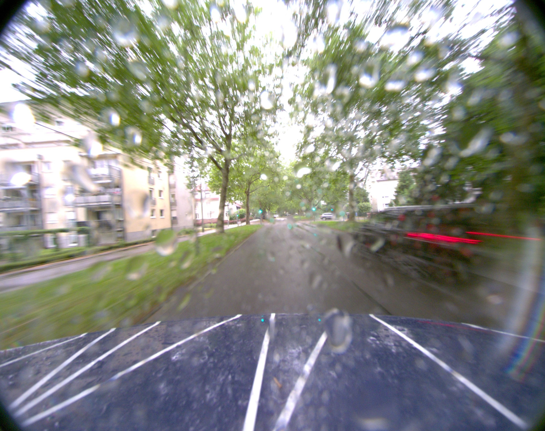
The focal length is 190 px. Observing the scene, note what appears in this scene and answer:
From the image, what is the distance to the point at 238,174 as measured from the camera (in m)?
22.6

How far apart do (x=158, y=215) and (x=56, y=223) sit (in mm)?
9519

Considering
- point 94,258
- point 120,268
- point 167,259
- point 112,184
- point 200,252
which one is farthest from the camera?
point 112,184

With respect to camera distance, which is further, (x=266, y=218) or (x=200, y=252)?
(x=266, y=218)

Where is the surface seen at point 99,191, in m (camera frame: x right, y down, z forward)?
(-18.87, -2.85, 20.73)

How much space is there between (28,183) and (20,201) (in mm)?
1933

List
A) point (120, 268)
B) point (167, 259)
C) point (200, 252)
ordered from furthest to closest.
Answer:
point (200, 252) → point (167, 259) → point (120, 268)

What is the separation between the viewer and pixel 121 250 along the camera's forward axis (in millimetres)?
13121

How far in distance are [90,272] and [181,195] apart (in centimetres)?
2503

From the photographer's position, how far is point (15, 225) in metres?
20.9

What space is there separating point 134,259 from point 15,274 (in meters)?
4.26

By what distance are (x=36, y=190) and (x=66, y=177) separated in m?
6.96

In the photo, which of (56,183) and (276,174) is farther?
(276,174)

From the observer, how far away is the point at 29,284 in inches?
251

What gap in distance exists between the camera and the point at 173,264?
6.84 meters

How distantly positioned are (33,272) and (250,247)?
913 cm

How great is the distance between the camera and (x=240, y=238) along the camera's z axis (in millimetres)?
13220

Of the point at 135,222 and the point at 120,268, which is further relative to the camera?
the point at 135,222

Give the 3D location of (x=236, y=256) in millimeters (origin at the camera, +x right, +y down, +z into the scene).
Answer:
(-1572, 1653, 8087)

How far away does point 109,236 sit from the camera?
824 inches

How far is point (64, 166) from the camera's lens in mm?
20558

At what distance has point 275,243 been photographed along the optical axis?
1136 centimetres

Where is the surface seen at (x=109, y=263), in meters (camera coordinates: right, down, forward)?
(-7.73, 2.14, 9.01)
